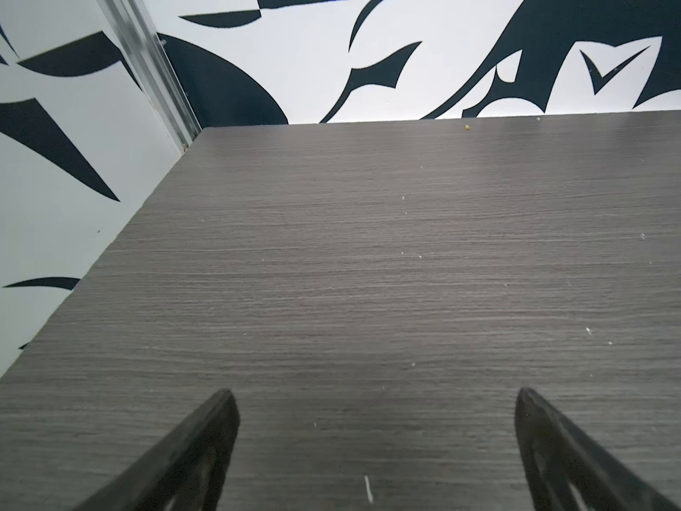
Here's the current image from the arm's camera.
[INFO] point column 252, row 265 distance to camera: 252 mm
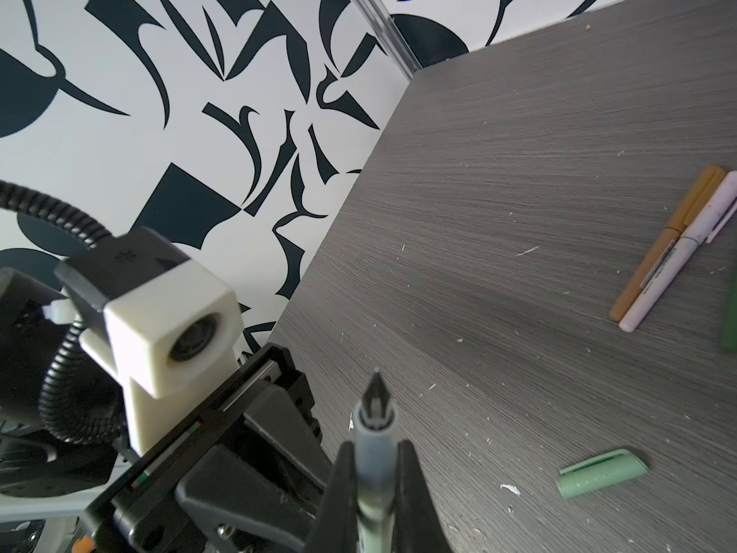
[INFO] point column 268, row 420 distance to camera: 141 mm
